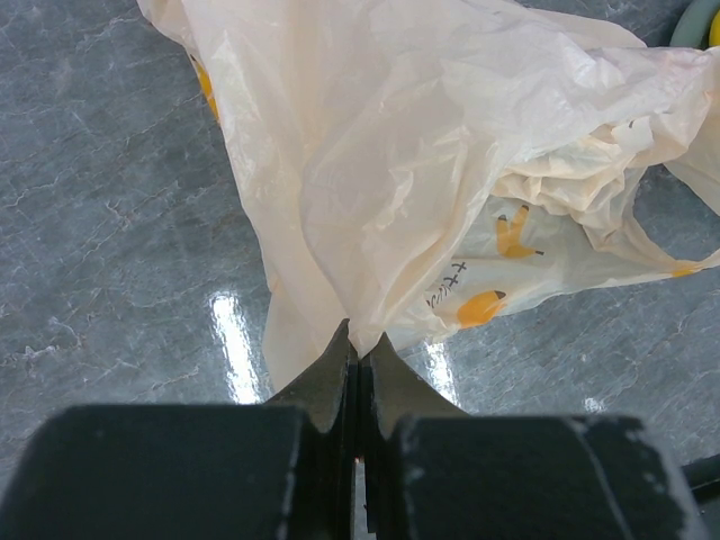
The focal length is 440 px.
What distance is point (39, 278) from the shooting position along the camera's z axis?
0.30 m

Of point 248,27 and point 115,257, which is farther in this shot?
point 115,257

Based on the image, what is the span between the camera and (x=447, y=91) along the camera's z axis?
15.3 cm

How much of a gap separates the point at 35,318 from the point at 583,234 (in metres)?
0.40

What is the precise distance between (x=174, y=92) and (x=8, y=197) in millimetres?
132

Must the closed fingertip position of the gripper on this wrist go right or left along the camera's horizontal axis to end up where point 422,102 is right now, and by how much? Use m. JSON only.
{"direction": "right", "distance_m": 0.021}

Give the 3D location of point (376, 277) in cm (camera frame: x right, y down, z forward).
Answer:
(0.3, 0.2, 12.8)

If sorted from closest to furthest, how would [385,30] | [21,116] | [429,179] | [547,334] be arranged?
[429,179] → [385,30] → [21,116] → [547,334]

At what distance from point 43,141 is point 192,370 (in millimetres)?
188

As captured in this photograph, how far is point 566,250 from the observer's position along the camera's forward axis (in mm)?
337

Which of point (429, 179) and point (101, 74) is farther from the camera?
point (101, 74)

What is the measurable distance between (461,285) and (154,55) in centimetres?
27.3

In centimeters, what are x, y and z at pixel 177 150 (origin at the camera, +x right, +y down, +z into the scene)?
(-13.5, -8.7, 31.3)

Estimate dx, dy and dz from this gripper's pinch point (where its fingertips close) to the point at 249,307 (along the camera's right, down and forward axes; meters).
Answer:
(-0.084, 0.008, 0.172)

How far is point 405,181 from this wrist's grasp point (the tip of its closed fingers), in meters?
0.05

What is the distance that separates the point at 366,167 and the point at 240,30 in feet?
0.27

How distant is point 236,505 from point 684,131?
30.1cm

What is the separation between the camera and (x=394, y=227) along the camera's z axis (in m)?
0.14

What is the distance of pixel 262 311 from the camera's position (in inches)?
12.69

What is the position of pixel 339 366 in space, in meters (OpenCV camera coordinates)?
(-0.006, 0.022, 0.101)

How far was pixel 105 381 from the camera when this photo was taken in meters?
0.30

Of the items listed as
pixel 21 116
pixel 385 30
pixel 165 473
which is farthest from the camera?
pixel 21 116

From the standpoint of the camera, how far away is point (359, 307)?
127 millimetres

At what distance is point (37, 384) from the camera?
0.30 m

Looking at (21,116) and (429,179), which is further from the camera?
(21,116)

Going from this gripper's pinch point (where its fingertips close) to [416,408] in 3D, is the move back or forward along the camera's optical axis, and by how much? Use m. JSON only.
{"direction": "back", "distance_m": 0.072}

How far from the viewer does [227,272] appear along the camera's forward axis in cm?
31.9
